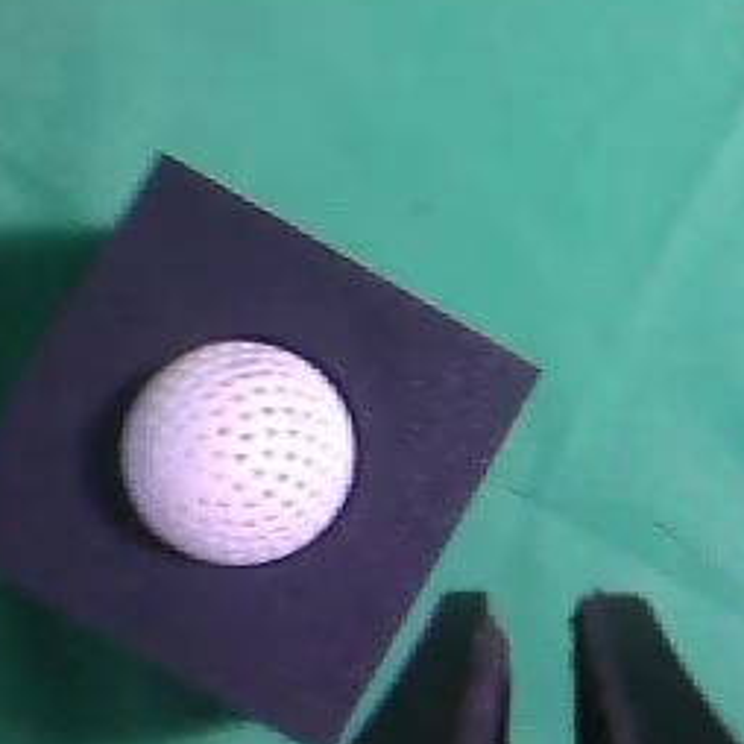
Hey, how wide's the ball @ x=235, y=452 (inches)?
Close to 1.6 inches.
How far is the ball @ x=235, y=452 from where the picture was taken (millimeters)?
It's 253 millimeters away.
